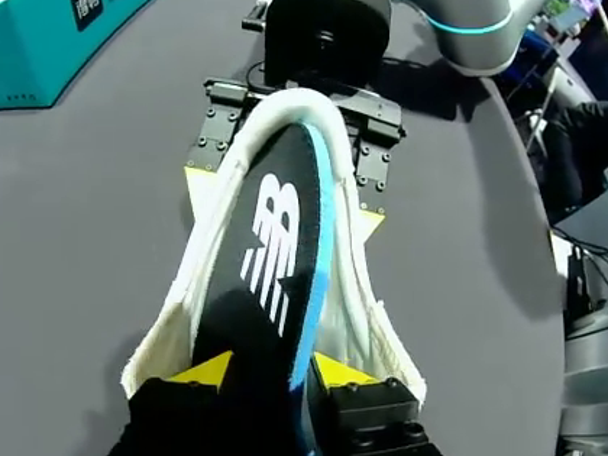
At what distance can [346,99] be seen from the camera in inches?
6.98

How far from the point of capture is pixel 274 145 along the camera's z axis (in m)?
0.126

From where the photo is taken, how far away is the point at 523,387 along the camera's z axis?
0.212m

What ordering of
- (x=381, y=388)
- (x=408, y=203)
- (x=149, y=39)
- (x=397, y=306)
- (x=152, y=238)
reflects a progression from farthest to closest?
(x=149, y=39)
(x=408, y=203)
(x=397, y=306)
(x=152, y=238)
(x=381, y=388)

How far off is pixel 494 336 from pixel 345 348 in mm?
197

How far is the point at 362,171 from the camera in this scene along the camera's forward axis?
182 millimetres

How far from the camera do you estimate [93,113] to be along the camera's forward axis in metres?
0.229

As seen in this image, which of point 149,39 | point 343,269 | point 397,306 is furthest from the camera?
point 149,39

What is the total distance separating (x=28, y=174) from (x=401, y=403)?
12.33 inches

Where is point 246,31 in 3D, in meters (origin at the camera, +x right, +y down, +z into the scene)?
(-0.069, -0.253, 0.329)

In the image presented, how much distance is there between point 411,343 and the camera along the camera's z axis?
0.683ft

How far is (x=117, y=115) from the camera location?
0.234 metres

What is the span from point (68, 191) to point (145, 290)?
4.39 inches

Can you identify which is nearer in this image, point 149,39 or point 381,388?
point 381,388

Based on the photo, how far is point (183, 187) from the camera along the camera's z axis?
8.61 inches

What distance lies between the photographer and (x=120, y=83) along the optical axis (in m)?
0.251

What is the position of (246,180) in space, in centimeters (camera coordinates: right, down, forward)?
(-2.5, -2.1, 13.4)

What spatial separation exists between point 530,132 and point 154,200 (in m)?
1.732

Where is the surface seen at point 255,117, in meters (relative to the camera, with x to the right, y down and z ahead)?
(-0.020, -0.046, 0.120)

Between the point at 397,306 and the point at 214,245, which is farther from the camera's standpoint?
the point at 397,306

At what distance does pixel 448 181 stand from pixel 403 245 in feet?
0.339

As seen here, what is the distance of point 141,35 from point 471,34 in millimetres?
376
